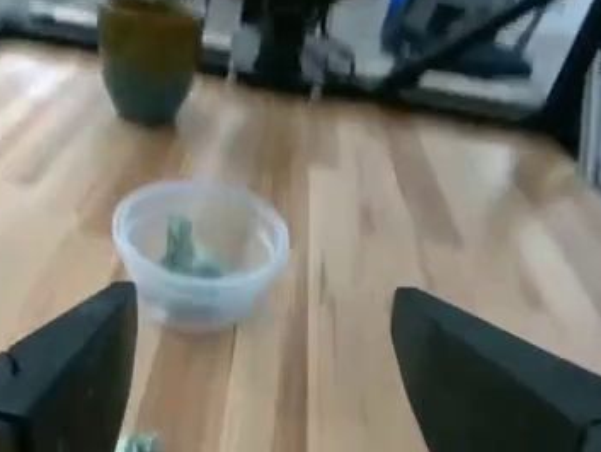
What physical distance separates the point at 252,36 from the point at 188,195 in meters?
0.47

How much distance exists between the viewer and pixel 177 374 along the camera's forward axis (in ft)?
1.10

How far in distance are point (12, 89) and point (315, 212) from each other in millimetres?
413

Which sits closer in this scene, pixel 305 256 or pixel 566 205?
pixel 305 256

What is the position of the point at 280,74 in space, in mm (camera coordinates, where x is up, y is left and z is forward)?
(211, 31, 768)

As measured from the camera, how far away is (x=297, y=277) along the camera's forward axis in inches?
17.73

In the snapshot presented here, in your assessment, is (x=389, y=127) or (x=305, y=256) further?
(x=389, y=127)

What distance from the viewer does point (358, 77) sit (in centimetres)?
82.6

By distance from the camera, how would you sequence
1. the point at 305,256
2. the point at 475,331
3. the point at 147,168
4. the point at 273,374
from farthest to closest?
the point at 147,168
the point at 305,256
the point at 273,374
the point at 475,331

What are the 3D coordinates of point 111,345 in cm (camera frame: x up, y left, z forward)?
(-1.9, 3.1, 8.7)

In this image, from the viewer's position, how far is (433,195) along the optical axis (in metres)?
0.64

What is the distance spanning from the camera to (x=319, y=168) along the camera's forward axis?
629mm

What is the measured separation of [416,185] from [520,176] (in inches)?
6.65

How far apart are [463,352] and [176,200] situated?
33.1cm

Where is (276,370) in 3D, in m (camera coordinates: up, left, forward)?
(-0.094, 0.017, 0.363)

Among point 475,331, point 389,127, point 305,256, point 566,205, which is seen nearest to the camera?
point 475,331

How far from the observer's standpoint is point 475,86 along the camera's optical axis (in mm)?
903

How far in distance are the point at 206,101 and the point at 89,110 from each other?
0.533 ft

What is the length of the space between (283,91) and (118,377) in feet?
2.44

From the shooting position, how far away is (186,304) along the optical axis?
1.100 ft

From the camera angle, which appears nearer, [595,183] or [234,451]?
[234,451]

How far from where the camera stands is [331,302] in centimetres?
43.6

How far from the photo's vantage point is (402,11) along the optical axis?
2.52m
